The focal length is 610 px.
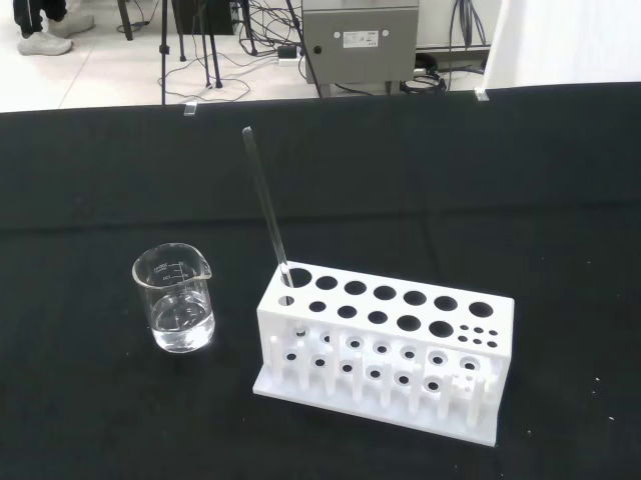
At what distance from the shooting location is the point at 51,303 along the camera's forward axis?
0.700 m

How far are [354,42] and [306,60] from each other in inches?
7.97

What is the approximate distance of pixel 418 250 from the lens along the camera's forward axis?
759mm

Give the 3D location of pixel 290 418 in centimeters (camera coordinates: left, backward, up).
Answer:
(3.1, -57.9, -16.8)

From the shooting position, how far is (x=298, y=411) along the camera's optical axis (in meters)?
0.584

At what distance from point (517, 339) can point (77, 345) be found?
1.521 feet

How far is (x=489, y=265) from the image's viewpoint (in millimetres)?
736

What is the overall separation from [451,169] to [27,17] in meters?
2.890

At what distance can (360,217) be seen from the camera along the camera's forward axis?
812 millimetres

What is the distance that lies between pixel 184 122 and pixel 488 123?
0.495 m

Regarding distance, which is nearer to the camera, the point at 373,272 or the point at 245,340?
the point at 245,340

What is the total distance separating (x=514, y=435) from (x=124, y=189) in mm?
605

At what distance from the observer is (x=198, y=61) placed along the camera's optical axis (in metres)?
3.016

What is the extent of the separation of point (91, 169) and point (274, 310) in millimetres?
488

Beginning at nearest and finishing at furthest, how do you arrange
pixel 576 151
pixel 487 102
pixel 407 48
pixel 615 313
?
pixel 615 313 → pixel 576 151 → pixel 487 102 → pixel 407 48

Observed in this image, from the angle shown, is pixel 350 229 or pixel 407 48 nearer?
pixel 350 229

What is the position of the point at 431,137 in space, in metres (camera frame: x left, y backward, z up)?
(-0.169, -0.964, 0.164)

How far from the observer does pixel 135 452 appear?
1.820 feet

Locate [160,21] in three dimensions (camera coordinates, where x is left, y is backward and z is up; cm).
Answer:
(89.0, -337.6, 120.6)

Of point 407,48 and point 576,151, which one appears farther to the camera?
point 407,48

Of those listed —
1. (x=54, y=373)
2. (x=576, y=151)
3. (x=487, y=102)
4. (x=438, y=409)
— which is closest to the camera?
(x=438, y=409)

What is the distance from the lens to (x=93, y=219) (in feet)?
2.682

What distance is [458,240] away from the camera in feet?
2.535
